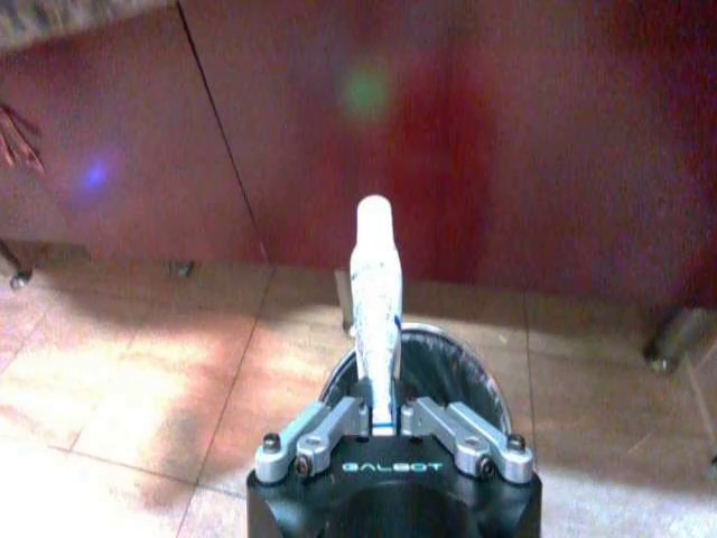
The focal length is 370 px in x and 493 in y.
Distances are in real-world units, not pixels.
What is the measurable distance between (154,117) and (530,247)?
1.863 feet

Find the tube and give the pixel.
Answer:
[375, 295]

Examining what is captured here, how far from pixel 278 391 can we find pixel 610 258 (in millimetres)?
646

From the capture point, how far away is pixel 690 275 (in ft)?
1.585

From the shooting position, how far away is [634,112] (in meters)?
0.385

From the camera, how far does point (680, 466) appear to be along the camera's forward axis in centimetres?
60.4

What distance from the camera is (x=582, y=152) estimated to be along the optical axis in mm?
423

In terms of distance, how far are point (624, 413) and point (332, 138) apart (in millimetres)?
634

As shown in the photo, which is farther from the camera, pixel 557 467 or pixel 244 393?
pixel 244 393

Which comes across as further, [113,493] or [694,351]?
[113,493]

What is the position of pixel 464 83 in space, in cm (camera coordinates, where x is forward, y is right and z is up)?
(40.9, 11.6, 16.2)

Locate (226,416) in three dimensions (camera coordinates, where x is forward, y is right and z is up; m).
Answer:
(0.793, -0.294, -0.230)

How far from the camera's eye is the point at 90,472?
2.472ft

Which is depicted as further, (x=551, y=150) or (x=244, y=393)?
(x=244, y=393)

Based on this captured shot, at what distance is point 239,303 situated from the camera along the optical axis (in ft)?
3.113

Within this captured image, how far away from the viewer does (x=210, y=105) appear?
506mm

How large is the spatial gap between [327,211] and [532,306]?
49.4 centimetres

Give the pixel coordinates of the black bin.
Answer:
(466,376)

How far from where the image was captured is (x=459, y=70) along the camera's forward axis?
0.402 metres
